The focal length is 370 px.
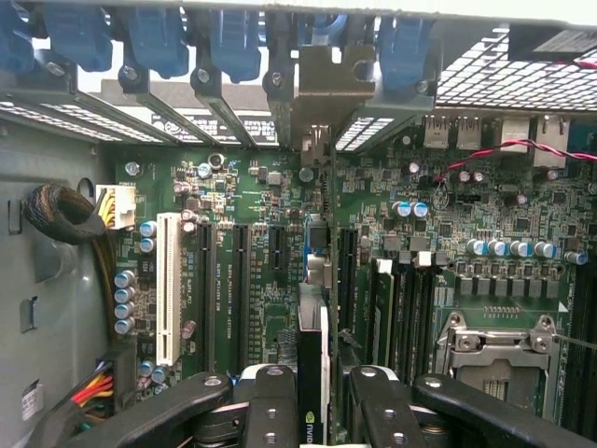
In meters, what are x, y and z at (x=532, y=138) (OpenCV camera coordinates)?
(0.120, -0.046, 0.185)

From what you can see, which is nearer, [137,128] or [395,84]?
[395,84]

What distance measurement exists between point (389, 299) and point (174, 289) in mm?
119

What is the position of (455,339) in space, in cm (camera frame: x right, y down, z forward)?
(9.4, 6.6, 21.6)

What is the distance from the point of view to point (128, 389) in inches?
8.09

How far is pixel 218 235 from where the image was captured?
21.5 centimetres

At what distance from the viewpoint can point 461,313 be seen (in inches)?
8.64

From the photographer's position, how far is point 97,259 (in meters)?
0.208

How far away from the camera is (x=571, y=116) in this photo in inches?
7.04

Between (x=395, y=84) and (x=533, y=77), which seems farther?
(x=533, y=77)

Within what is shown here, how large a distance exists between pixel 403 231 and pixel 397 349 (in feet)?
0.234

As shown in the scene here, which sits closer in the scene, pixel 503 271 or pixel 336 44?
pixel 336 44

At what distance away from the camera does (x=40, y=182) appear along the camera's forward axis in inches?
6.33

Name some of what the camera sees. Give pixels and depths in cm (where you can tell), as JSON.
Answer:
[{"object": "gpu", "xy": [312, 374]}, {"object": "motherboard", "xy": [253, 187], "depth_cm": 21.3}]

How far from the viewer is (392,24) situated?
0.087 metres

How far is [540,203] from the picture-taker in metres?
0.215

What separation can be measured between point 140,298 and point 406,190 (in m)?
0.168

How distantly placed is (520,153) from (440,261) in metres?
0.069
